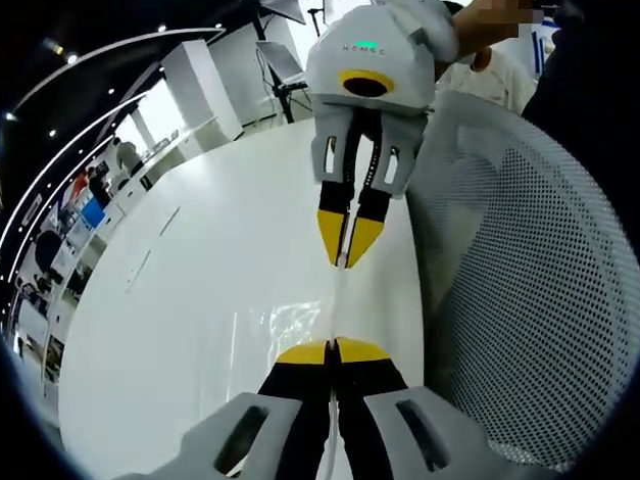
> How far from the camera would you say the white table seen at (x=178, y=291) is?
301 millimeters
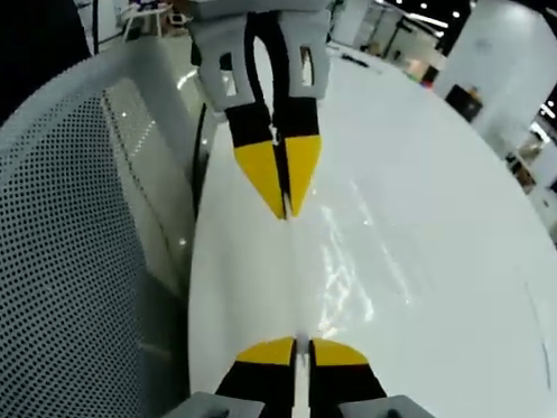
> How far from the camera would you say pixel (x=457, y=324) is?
191 millimeters
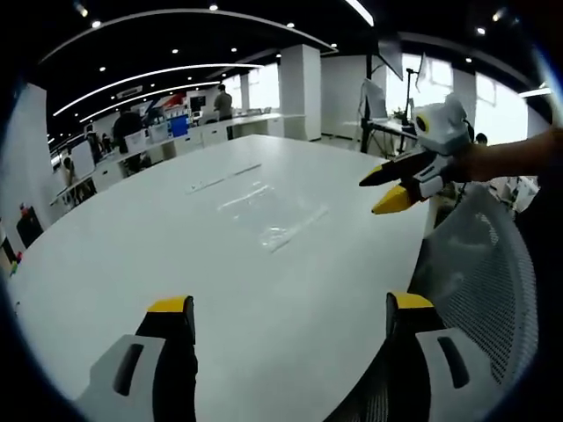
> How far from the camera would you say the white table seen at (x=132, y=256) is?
287 millimeters
